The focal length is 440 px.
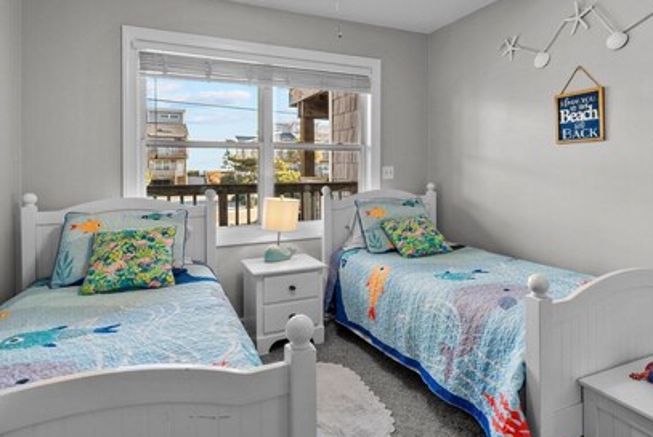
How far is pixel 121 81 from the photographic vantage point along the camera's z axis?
115 inches

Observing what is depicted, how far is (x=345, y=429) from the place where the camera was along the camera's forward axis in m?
2.17

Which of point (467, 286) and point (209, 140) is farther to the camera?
point (209, 140)

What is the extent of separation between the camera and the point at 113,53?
113 inches

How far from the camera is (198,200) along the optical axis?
3.33 m

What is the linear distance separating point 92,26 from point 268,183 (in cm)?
154

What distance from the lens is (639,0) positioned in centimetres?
213

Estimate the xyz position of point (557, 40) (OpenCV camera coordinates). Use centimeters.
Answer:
(145, -112, 261)

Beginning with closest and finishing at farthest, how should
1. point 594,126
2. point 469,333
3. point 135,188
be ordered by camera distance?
point 469,333 < point 594,126 < point 135,188

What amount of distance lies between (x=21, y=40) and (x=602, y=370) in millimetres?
3456

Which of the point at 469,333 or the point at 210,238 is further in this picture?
the point at 210,238

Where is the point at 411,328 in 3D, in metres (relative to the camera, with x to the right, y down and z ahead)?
(0.47, 0.58, 2.45)

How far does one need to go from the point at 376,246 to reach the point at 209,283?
1183 millimetres

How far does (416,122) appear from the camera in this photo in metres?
3.83

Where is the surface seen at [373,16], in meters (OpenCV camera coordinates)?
(0.37, -1.61, 3.38)

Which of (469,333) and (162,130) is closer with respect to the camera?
(469,333)

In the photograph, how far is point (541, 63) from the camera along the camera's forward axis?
8.87 feet

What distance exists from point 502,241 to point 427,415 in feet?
4.73

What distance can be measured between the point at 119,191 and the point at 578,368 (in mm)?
2739

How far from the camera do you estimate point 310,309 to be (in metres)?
3.07

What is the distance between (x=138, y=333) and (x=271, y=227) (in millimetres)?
1446

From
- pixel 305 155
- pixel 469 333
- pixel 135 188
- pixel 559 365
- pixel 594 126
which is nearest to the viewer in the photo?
pixel 559 365

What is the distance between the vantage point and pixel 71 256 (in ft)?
8.24
